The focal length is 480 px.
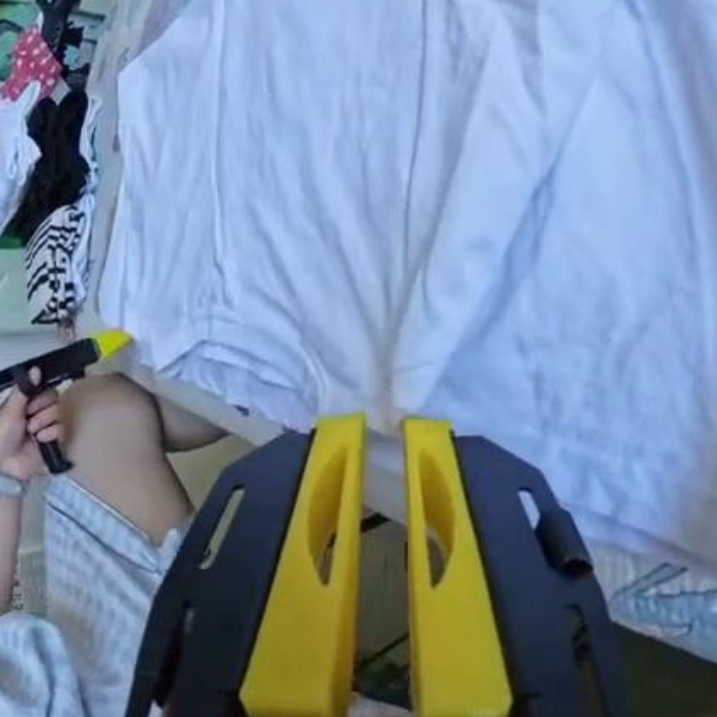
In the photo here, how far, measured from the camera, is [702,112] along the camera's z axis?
10.5 cm

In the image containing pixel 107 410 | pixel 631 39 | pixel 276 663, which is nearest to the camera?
pixel 276 663

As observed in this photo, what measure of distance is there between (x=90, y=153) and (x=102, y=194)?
0.103 metres

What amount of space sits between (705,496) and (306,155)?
0.779ft

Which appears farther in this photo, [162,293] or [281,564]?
[162,293]

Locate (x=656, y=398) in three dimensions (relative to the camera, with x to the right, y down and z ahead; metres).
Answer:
(0.088, 0.009, 0.124)

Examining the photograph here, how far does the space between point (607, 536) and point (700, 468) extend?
0.041 m

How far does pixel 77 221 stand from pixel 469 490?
0.744 meters

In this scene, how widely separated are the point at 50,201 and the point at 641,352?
78.0cm

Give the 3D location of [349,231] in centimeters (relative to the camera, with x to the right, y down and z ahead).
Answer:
(-0.5, -6.0, 22.4)

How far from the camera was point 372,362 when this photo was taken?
0.217m

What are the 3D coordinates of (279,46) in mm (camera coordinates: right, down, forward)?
(-50, -195, 267)

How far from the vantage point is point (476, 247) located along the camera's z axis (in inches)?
6.02

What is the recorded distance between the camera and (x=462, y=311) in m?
0.158

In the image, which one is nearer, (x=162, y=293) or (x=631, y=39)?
(x=631, y=39)

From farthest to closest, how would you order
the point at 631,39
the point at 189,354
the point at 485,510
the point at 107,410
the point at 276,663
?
1. the point at 107,410
2. the point at 189,354
3. the point at 631,39
4. the point at 485,510
5. the point at 276,663

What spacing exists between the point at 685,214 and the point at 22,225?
88.8 cm

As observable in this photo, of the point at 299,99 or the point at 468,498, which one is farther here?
the point at 299,99

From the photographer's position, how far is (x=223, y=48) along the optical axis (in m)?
0.325

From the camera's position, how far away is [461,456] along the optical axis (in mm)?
100

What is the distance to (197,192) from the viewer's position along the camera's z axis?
13.69 inches

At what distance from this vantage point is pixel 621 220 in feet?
0.420

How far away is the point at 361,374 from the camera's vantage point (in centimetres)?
22.3
